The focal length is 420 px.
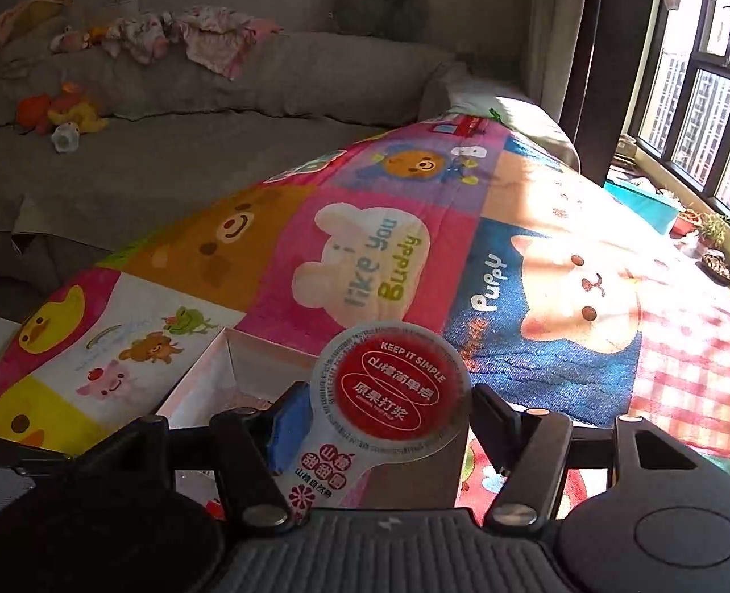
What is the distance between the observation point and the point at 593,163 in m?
1.170

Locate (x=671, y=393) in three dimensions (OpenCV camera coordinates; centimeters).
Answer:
(30.4, 9.9, 33.5)

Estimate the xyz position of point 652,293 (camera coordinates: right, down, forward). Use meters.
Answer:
(0.313, -0.003, 0.388)

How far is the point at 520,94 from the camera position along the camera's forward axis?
0.979m

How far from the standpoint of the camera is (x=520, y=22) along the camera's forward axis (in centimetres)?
114.6

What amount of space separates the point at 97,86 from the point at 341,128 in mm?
1011

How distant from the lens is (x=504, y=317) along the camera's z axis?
39.0 centimetres

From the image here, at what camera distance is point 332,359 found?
0.134 metres

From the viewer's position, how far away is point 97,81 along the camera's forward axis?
123.1 cm

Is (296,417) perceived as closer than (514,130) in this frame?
Yes

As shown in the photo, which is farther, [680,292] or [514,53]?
[514,53]

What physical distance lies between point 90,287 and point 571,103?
3.675ft

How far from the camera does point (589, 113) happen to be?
40.37 inches

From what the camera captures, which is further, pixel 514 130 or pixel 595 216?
pixel 514 130

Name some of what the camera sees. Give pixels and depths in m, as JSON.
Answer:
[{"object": "red round lid", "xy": [391, 392], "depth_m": 0.127}, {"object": "grey sofa", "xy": [185, 95], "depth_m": 1.258}]

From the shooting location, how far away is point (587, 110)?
1.018 metres

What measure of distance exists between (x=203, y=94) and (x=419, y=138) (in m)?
1.006

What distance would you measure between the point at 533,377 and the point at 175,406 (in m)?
0.304
